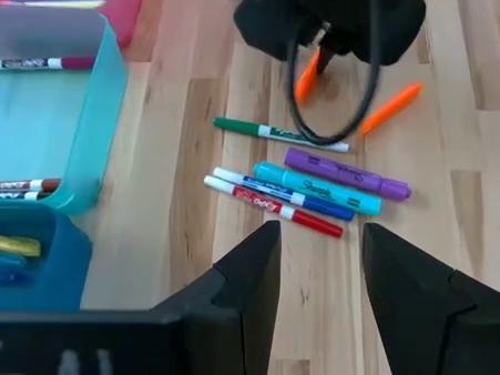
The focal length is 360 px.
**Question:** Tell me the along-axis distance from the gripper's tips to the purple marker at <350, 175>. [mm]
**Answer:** 220 mm along the approach axis.

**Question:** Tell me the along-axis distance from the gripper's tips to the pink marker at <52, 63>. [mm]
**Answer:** 293 mm along the approach axis.

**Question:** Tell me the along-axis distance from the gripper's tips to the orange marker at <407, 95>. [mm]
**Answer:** 284 mm along the approach axis.

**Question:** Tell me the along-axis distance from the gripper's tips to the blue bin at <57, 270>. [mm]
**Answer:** 125 mm along the approach axis.

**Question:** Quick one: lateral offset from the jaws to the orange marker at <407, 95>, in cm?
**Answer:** Something like 10.6 cm right.

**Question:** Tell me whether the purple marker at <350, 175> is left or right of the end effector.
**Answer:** Right, I think.

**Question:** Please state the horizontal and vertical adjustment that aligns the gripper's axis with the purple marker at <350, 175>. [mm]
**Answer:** Move 41 mm right and 57 mm down.

